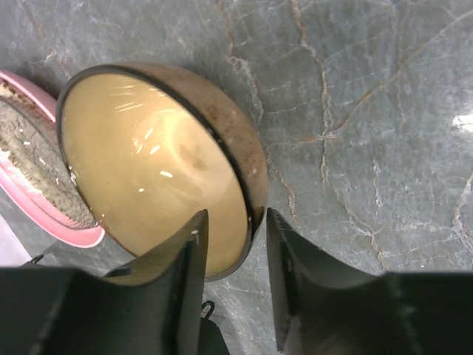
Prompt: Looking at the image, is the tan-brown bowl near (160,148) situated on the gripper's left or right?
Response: left

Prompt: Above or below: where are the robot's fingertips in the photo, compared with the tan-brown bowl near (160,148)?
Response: below

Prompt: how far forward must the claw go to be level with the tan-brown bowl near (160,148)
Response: 0.06 m

